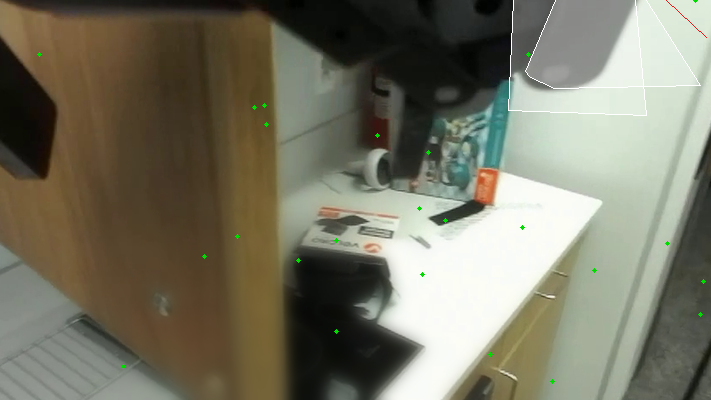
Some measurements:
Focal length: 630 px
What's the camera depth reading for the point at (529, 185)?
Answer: 152.0 cm
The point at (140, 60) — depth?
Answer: 15.8 cm
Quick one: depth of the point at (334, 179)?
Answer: 152.2 cm
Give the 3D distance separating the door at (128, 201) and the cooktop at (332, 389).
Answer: 75.1 cm
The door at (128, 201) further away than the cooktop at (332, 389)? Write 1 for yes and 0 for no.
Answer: 0
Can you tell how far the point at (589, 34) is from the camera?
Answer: 10.1 cm
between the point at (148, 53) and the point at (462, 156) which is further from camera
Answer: the point at (462, 156)
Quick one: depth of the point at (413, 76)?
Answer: 11.2 cm
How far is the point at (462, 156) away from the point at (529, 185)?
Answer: 22.8 cm
